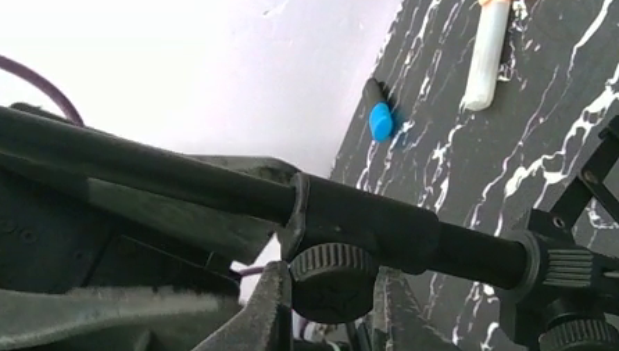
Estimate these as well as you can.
Report the depth difference of point column 40, row 264 with respect to point column 522, row 274. Report lengths in meters. Leave out the unit.
Answer:
0.048
Nearer to camera: point column 222, row 348, or point column 36, row 42?
Answer:
point column 222, row 348
Estimate the distance from the camera to point column 139, row 230. Report lengths in meters. Leave out the unit.
Answer:
0.219
